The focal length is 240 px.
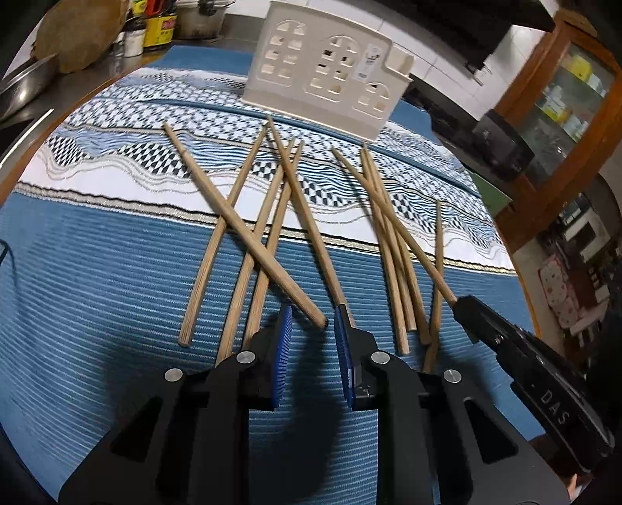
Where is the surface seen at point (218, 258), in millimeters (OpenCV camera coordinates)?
(-59, 5, 140)

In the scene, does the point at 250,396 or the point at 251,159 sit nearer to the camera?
the point at 250,396

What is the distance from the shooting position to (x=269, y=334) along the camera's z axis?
0.315 feet

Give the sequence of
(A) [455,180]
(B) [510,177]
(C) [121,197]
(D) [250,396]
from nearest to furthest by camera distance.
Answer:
(D) [250,396]
(C) [121,197]
(A) [455,180]
(B) [510,177]

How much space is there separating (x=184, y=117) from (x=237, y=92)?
11.3 cm

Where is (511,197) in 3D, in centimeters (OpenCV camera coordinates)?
(97.4, -26.4, 86.6)

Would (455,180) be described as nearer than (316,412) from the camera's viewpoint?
No

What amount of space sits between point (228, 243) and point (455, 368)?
19.9 cm

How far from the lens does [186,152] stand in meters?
0.167

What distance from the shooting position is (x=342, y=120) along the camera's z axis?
27.1 centimetres

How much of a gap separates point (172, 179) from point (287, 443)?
7.60 inches

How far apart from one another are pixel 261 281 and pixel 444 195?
291 millimetres

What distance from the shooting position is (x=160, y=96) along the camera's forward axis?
0.209 meters

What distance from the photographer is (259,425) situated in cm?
9.6

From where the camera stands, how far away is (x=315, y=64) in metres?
0.211

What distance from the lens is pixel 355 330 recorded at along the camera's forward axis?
0.096 m

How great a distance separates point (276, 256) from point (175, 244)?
6.7 cm

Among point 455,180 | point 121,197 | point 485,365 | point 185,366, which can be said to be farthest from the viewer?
point 455,180

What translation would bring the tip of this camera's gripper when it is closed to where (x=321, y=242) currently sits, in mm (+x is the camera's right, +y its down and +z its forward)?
(5, -41, 34)

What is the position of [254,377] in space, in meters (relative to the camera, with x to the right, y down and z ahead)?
(-0.020, 0.043, 0.072)

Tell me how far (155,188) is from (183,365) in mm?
127

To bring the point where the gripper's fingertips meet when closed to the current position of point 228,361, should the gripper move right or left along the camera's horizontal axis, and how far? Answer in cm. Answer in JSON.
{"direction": "left", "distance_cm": 3.1}

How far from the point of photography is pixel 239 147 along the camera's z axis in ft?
0.669

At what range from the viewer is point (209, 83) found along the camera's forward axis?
26.7 cm

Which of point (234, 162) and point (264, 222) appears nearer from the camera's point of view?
point (264, 222)

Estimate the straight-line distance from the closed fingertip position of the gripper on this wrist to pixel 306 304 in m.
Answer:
0.007

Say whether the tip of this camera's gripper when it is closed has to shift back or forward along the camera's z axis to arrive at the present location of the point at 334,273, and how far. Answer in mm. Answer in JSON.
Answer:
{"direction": "forward", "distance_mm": 26}
